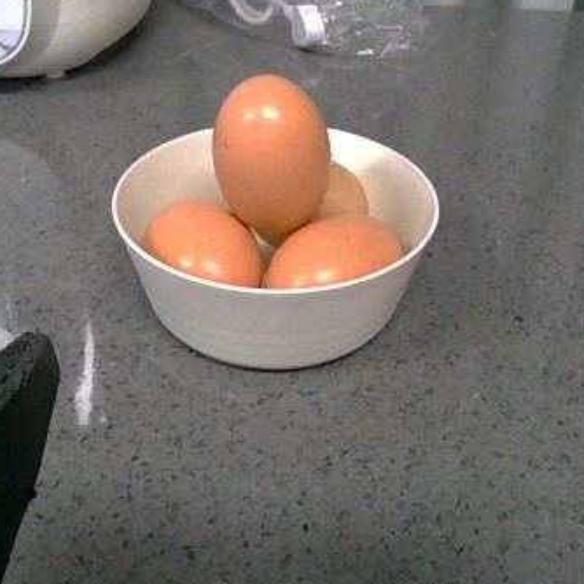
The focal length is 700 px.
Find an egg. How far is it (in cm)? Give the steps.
Location: (194, 235)
Opposite edges: (153, 218), (261, 263)
Apparent span = √((261 - 153)² + (263 - 218)²) = 117 px
Real span ≈ 4.4 cm
Distance from the camera = focal length × real span / apparent span = 700 × 4.4 / 117 = 26.3 cm
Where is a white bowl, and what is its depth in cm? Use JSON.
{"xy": [242, 326], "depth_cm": 22.0}
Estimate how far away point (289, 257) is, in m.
0.235
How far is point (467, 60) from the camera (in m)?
0.524
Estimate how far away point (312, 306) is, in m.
0.214
